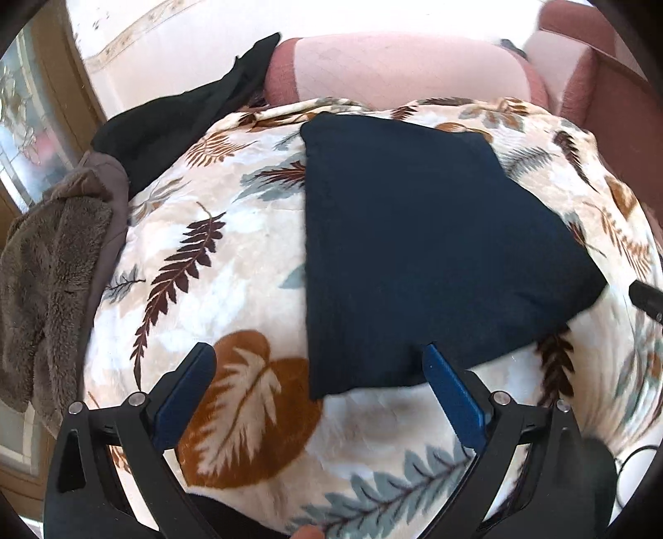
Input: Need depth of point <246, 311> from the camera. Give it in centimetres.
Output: Roughly 20.3cm.
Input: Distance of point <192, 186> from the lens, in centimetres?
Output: Roughly 33.5cm.
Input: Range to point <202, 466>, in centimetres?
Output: Roughly 13.0cm.
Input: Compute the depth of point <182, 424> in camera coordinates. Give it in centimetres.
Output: Roughly 7.2cm.
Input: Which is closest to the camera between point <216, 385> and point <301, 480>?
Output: Point <301, 480>.
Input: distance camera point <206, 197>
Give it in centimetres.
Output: Roughly 31.1cm.
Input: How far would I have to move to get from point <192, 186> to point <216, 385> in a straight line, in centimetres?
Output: Roughly 29.6cm.
